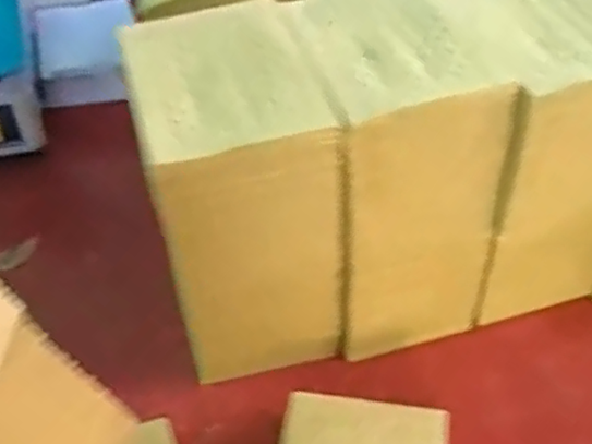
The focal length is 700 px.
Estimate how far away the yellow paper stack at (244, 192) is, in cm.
54.2
